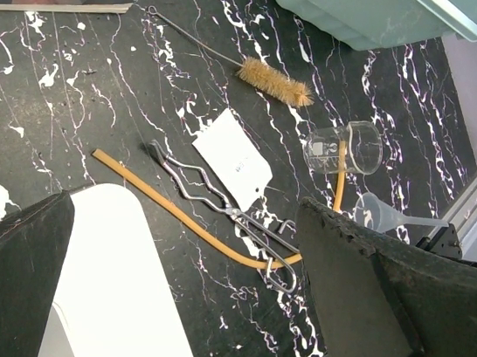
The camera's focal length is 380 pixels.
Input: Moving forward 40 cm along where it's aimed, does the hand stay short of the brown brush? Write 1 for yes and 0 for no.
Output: 0
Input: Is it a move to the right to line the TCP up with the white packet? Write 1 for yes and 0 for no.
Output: 1
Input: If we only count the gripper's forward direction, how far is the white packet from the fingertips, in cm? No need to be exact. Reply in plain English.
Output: The white packet is 17 cm ahead.
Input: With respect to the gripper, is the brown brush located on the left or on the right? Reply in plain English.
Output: Should be right.
